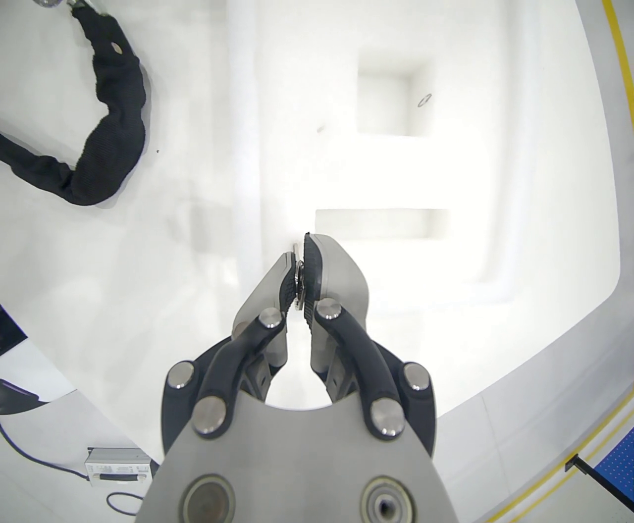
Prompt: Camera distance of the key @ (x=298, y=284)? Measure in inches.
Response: 4.7 in

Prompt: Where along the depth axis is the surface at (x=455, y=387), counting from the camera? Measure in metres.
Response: 0.267 m

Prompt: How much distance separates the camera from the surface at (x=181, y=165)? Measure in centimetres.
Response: 17.4 cm

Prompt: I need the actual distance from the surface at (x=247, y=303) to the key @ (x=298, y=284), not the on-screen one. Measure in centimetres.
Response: 3.2 cm

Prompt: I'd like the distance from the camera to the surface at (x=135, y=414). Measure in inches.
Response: 8.6 in

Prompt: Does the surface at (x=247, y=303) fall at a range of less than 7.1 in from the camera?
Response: Yes

